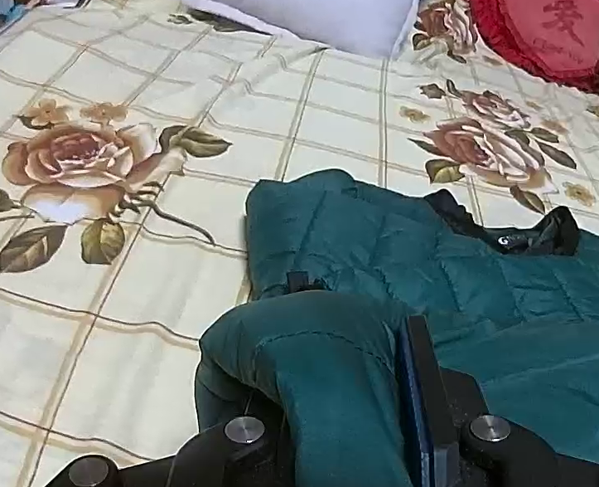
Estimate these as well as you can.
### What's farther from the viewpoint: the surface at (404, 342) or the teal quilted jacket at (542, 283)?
the teal quilted jacket at (542, 283)

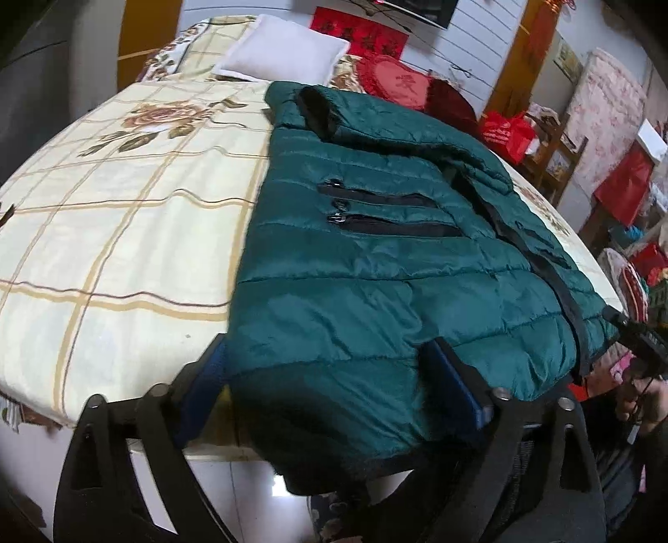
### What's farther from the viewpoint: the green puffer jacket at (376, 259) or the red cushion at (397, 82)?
the red cushion

